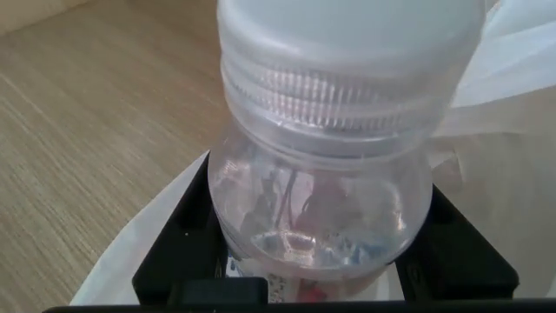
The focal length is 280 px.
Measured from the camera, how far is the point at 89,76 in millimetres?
305

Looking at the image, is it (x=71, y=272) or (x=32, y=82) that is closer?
(x=71, y=272)

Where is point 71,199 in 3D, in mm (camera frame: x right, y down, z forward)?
(-167, 38, 227)

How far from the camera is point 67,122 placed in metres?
0.27

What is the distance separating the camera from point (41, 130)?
262 mm

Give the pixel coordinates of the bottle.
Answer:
(326, 182)

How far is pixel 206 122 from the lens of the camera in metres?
0.28

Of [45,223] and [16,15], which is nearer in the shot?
[45,223]

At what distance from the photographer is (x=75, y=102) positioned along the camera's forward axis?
0.28 metres

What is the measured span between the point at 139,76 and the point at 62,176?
13.0cm

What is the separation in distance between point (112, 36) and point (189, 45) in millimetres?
98

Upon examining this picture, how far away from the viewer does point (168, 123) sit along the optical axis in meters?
0.28

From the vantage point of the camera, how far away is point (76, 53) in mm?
324

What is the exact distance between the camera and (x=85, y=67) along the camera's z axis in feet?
1.03

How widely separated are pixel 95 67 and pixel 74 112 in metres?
0.07

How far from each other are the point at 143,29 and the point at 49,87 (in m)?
0.13

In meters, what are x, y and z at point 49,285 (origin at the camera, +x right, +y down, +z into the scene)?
(-0.157, 0.092, 0.192)

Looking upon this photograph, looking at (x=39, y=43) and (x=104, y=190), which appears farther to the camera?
(x=39, y=43)
